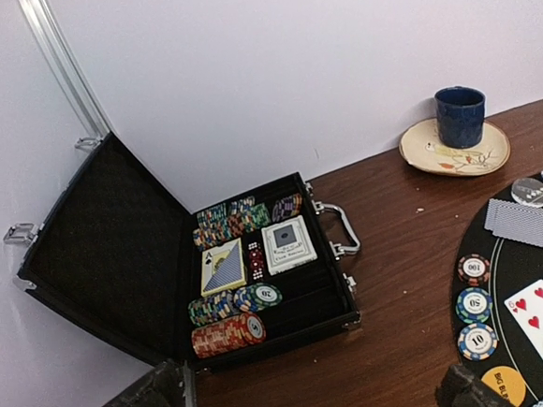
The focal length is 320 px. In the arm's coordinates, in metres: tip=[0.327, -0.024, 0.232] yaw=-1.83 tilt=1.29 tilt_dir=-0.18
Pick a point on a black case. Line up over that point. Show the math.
Black case: pixel (111, 261)
Spot straight below the gripper: below the picture
Error right in the picture ≈ -0.247 m
Error up in the picture ≈ 0.166 m
Picture right, in the arm's axes = (cos(yaw), sin(yaw)) = (cos(-1.83), sin(-1.83)) = (-0.256, -0.967)
Picture up, in the arm's axes = (-sin(yaw), cos(yaw)) = (0.967, -0.256)
Move = error right × picture right + error up × picture up = -0.247 × (-0.256, -0.967) + 0.166 × (0.967, -0.256) = (0.224, 0.196) m
New position = tip + move = (0.327, -0.024) + (0.224, 0.196) = (0.551, 0.172) m
Length of the move = √(0.224² + 0.196²) = 0.298 m
Lined up before moving (within 0.02 m)? 0.298 ≥ 0.02, so no
